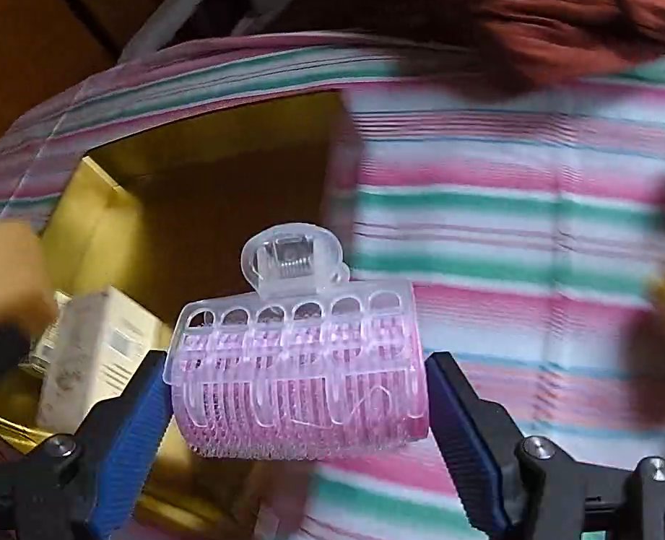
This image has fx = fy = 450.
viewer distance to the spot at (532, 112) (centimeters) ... 28.5
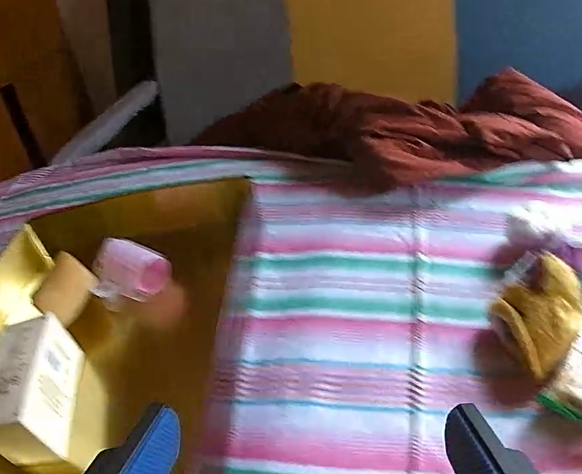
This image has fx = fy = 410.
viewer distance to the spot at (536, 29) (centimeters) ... 74.5
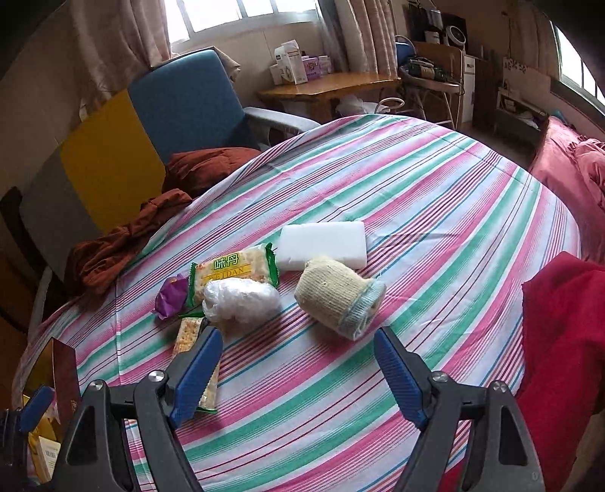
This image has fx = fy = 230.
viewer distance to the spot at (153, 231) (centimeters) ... 34.6
